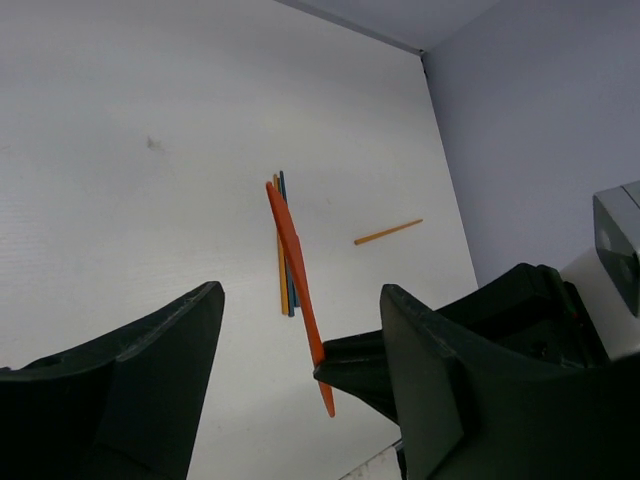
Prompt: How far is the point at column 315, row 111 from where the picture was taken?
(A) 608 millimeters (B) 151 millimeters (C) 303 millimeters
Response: (A) 608 millimeters

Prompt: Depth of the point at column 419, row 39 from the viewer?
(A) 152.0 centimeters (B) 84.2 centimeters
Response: (B) 84.2 centimeters

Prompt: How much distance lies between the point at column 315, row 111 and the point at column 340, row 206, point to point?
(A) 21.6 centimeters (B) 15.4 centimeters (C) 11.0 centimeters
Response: (B) 15.4 centimeters

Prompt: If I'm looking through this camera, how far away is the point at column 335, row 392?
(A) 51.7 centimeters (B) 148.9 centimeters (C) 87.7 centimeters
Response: (A) 51.7 centimeters

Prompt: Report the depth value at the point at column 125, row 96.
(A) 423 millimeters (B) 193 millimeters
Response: (A) 423 millimeters

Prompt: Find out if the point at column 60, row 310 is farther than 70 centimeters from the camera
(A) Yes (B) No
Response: (B) No

